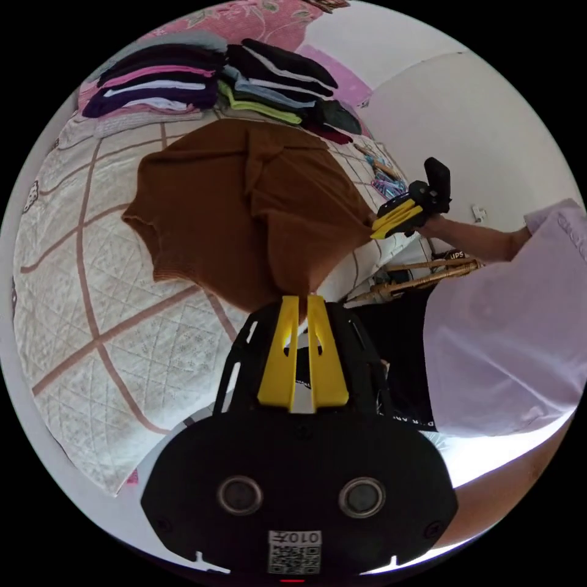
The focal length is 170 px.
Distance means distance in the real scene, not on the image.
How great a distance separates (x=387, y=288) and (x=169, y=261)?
127.4cm

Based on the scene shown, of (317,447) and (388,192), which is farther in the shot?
(388,192)

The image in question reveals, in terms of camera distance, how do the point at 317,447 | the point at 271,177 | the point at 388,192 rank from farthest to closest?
1. the point at 388,192
2. the point at 271,177
3. the point at 317,447

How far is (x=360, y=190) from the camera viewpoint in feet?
1.679

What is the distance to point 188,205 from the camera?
0.202 m

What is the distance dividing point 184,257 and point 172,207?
8.7 centimetres

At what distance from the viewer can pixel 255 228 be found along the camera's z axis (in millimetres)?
243

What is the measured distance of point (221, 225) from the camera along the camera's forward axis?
221 mm

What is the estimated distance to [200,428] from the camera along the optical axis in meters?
0.045

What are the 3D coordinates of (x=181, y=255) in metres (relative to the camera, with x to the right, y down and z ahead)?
(-0.148, -0.057, 0.187)

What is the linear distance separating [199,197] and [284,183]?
0.157 metres

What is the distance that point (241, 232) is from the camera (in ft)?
0.763

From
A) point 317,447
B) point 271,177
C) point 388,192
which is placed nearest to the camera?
point 317,447

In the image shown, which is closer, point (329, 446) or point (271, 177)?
point (329, 446)

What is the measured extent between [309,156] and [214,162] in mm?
271

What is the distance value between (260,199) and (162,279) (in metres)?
0.193

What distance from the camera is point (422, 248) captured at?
1.071 meters

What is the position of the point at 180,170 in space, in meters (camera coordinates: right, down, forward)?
(-0.193, -0.214, 0.196)

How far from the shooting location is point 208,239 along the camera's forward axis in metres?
0.208

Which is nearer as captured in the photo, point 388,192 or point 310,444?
point 310,444

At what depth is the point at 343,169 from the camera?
0.485 m

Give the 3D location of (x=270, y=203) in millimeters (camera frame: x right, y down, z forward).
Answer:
(-44, -158, 258)

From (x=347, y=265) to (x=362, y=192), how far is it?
329 mm
